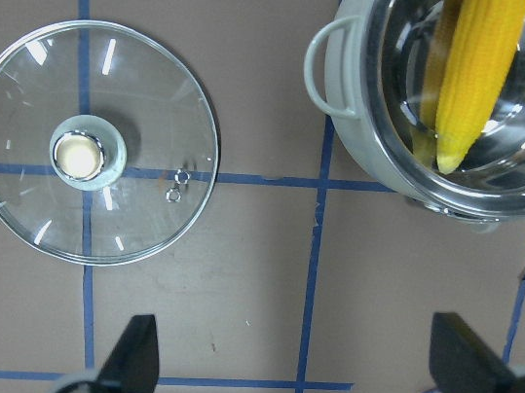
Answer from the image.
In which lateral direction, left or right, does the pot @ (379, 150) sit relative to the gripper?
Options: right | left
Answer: right
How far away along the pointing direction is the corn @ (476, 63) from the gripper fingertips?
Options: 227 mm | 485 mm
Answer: 227 mm
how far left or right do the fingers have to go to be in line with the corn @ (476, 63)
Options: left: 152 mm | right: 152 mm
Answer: right: 152 mm
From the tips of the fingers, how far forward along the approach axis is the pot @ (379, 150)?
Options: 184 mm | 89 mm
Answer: 184 mm
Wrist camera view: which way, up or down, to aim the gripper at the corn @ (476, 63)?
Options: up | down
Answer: up
